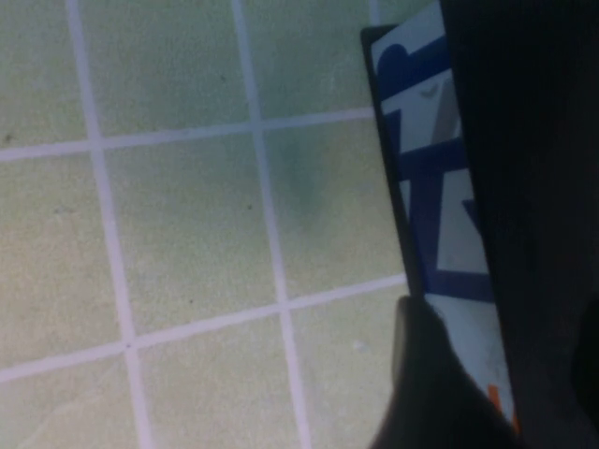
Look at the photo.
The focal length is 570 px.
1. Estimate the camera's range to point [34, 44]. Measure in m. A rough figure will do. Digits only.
0.14
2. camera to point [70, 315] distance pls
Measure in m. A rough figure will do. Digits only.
0.14
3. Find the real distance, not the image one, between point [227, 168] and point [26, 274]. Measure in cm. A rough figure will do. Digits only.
6
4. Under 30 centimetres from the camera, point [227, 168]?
yep
